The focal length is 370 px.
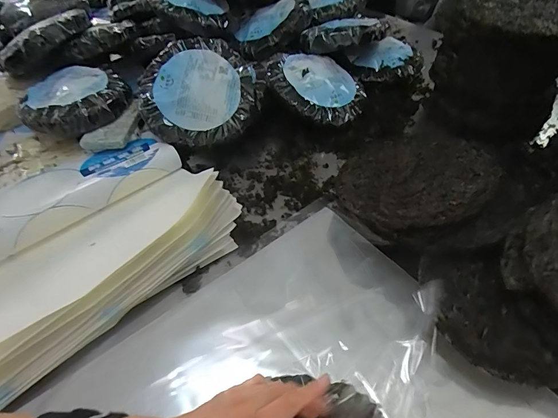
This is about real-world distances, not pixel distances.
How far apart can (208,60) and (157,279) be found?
0.397m

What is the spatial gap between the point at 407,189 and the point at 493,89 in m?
0.292

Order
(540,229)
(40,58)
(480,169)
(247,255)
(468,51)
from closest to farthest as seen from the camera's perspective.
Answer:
(540,229)
(480,169)
(247,255)
(468,51)
(40,58)

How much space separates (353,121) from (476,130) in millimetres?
221

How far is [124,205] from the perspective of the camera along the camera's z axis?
0.597 metres

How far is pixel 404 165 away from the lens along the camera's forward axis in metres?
0.528

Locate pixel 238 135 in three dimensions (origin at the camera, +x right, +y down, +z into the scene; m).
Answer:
(-0.073, -0.134, 0.673)

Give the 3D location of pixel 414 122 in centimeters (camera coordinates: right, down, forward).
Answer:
(26.9, -17.4, 73.8)

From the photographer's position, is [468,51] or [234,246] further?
[468,51]

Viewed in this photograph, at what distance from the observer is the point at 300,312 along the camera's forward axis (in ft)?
1.540

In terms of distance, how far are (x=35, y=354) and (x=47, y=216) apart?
0.209 meters

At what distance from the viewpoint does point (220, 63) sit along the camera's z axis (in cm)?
66.0

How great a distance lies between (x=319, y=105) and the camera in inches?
27.33

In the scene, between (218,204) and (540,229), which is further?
(218,204)

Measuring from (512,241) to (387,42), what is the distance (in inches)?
22.86

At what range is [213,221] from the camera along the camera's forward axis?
0.521 m

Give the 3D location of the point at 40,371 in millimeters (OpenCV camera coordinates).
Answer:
(-277, 189, 430)

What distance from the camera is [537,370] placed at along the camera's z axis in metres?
0.371

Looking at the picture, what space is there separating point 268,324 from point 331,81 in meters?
0.483

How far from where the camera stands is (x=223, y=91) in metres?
0.652

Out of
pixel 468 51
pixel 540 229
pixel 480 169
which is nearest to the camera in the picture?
pixel 540 229

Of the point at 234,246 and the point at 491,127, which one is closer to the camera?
the point at 234,246

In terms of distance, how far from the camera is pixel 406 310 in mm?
456
